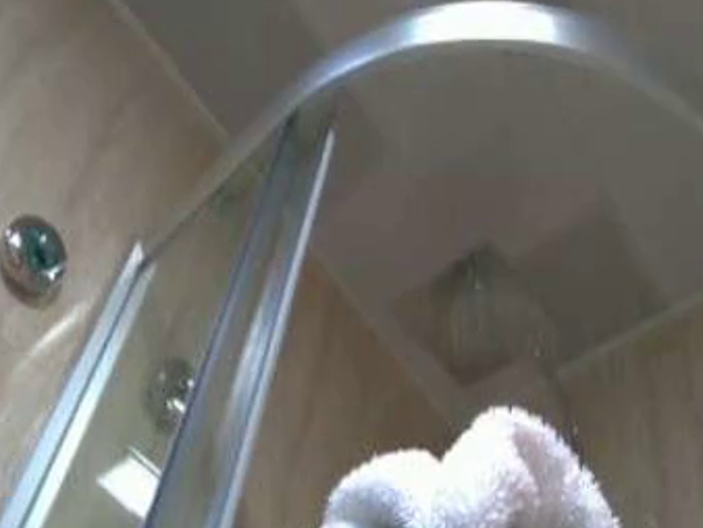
- in the picture how much farther away pixel (660,289) is than pixel (32,298)
Measure in mm. Tell me briefly.
- Something like 304 mm.
- in the picture how much farther away the shower enclosure near (500,30) is than pixel (225,470)
Measure in mm. Tell me briefly.
- Something like 280 mm.
- in the picture how much farther away pixel (689,292) is than pixel (90,479)
Measure in mm. Tell me briefly.
- Something like 382 mm.
- What distance is there between pixel (32,298) and pixel (157,350)? Measure in mm. Tell me briefly.
- Roughly 183 mm.
- Would you say pixel (157,350) sits under 2000 mm away from the camera?
- Yes
- Tell me the distance from the viewpoint to pixel (57,102). Measure in mm. Tell me briefly.
- Its depth is about 1180 mm.
- I'd like to know the distance between pixel (57,102) and the shower enclosure near (500,30). Measure in mm. Tell me briefly.
- ~750 mm
- How far is it from pixel (225,470) over to pixel (660,289)? Measure in mm. Tell me briefly.
- About 1059 mm.
